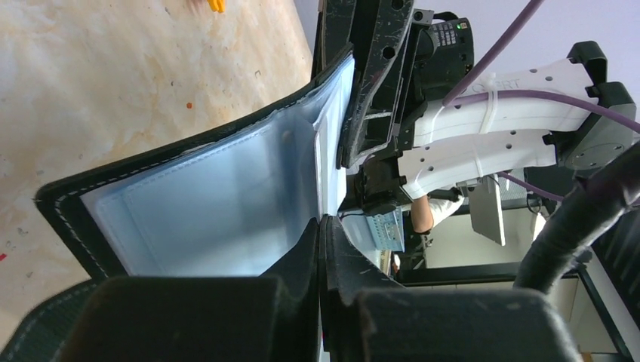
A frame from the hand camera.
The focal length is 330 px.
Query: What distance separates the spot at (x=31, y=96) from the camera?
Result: Approx. 154 mm.
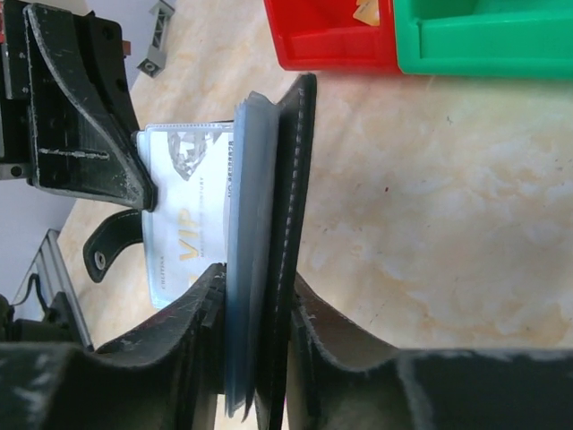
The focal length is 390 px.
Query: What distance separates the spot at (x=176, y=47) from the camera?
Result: Approx. 577 mm.
